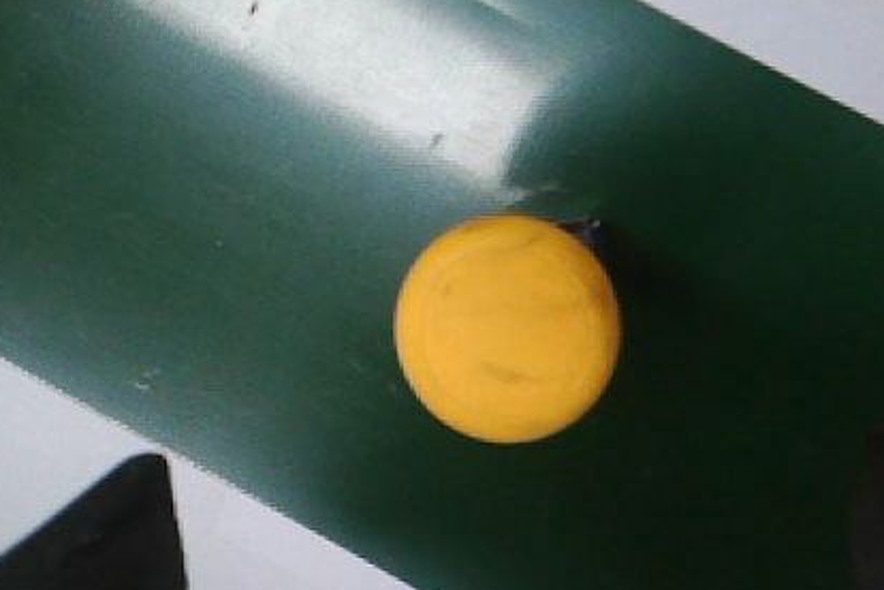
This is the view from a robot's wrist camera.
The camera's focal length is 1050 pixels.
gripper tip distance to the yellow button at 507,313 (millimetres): 41
